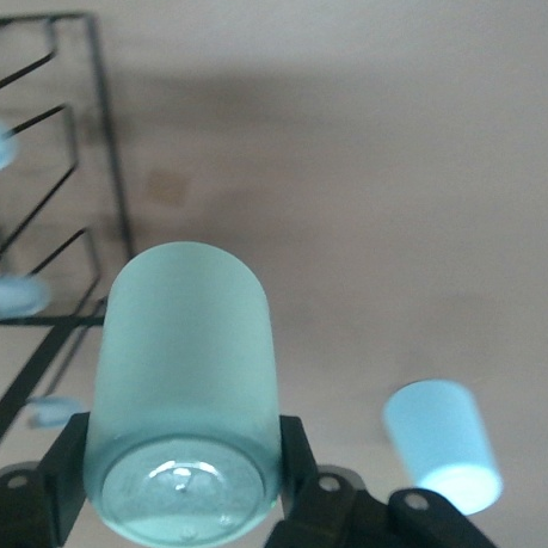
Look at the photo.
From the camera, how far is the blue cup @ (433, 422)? The depth is 36.1 centimeters.
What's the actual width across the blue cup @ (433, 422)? I'd estimate 6.8 centimeters.
